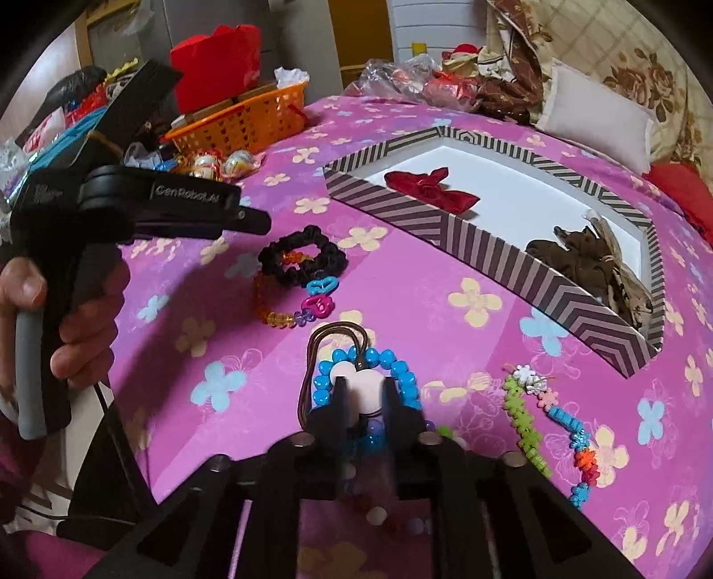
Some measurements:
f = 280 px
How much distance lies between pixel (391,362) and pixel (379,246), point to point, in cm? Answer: 10.9 cm
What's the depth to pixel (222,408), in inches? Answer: 5.8 in
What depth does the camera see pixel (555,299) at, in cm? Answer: 14.2 cm
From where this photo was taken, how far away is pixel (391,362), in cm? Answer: 14.4 cm
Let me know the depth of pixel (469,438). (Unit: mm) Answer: 122 mm
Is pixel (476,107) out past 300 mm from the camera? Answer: Yep
